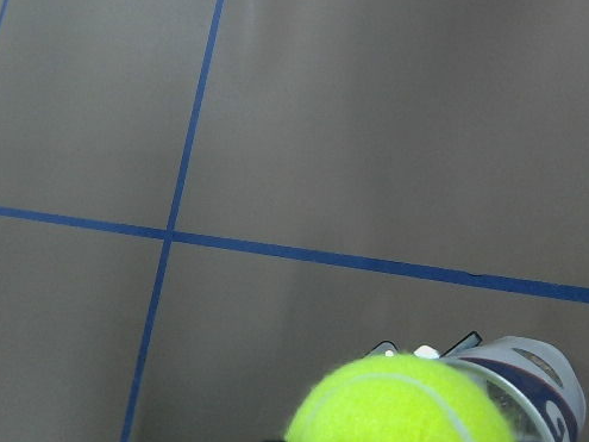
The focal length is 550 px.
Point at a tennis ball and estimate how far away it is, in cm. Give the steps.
Pixel: (402, 403)
Edge pixels: (301, 404), (493, 404)
Size in pixels = 493 - 301 = 192 px
Real size ≈ 5.4 cm
Depth = focal length × real size / size in pixels = 550 × 5.4 / 192 = 15.5 cm
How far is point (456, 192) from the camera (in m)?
0.433
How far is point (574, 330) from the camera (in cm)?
37.4
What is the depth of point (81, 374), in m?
0.556
